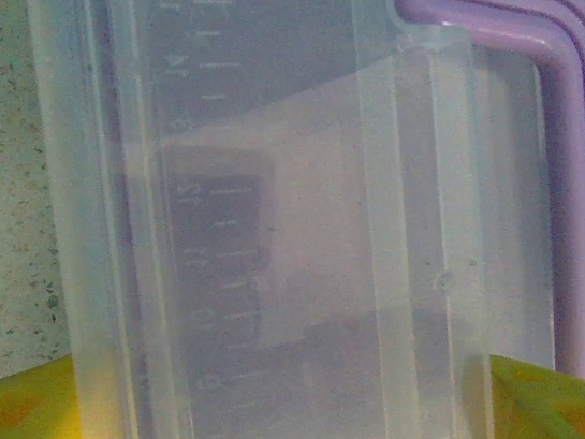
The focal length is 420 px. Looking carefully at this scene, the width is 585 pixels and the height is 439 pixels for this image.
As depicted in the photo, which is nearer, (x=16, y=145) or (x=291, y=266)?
(x=291, y=266)

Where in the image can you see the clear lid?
(269, 235)

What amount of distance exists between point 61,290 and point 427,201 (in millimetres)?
150

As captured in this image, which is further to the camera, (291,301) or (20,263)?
(20,263)

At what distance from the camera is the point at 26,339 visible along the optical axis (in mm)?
163

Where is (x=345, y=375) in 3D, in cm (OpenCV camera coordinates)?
(1.1, 3.1, 8.4)

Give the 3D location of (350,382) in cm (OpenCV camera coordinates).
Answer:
(1.2, 3.3, 8.4)

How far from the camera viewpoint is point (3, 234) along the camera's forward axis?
16.0 cm

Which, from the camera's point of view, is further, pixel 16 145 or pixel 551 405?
pixel 16 145

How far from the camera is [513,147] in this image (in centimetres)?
23.5

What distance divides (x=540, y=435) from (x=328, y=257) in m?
0.05

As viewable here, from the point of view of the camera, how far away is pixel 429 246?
8.8 centimetres

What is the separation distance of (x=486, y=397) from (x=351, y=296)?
3.4 centimetres

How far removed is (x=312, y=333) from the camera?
0.08 metres

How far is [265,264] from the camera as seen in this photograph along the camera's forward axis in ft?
0.27

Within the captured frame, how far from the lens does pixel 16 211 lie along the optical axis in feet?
0.53

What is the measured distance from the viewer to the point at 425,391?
3.28 inches

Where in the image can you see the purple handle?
[582,127]
